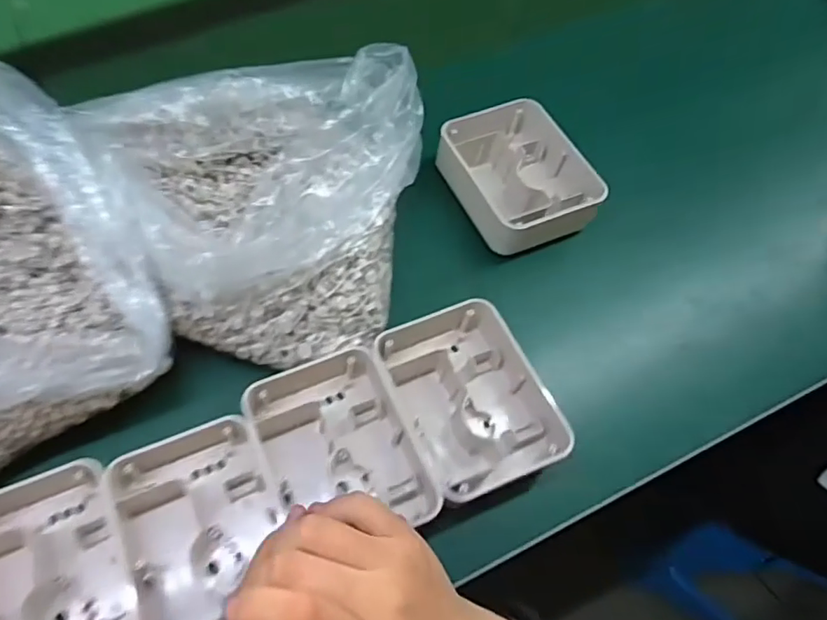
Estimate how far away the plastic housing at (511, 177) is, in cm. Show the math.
Edge pixels: (477, 112), (560, 239)
Actual span ≈ 13.4 cm
Span in the image = √((560 - 477)² + (239 - 112)²) = 152 px
Focal length ≈ 550 px
Distance = focal length · actual span / span in the image = 550 · 13.4 / 152 = 48.5 cm
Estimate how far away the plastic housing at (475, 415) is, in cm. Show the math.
Edge pixels: (433, 314), (517, 481)
Actual span ≈ 13.7 cm
Span in the image = √((517 - 433)² + (481 - 314)²) = 187 px
Distance = focal length · actual span / span in the image = 550 · 13.7 / 187 = 40.3 cm
